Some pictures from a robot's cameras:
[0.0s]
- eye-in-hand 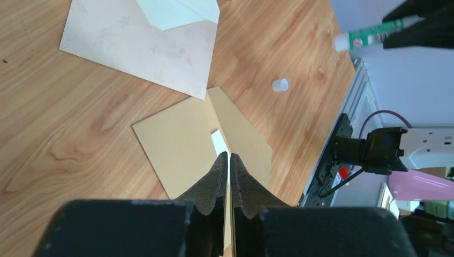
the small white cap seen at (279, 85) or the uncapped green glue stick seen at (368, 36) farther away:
The small white cap
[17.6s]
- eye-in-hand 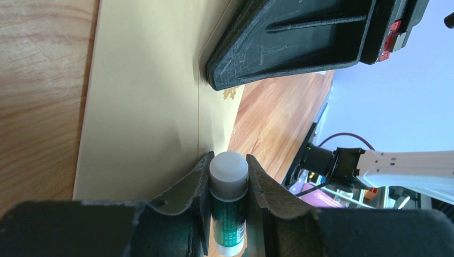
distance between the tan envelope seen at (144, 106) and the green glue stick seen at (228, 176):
46 mm
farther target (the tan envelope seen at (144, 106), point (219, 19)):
Point (219, 19)
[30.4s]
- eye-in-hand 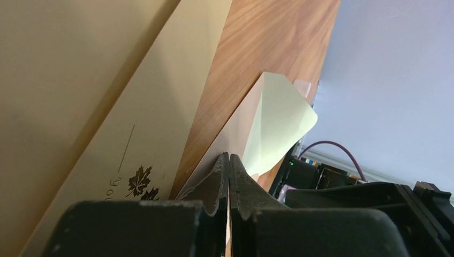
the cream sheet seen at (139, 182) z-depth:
82 mm
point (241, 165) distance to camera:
119 mm
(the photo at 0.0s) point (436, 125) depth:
714 mm
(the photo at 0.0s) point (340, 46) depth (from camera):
248 mm
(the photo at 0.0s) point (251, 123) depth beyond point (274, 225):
341 mm
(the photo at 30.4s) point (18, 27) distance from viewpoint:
39 mm
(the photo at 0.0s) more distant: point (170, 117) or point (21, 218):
Point (170, 117)
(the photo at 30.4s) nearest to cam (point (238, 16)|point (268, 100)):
Point (238, 16)
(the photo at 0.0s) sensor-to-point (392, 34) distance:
224 mm
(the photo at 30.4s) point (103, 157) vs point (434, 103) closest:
Point (103, 157)
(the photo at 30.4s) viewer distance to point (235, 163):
122 mm
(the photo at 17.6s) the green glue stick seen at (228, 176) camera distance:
101 mm
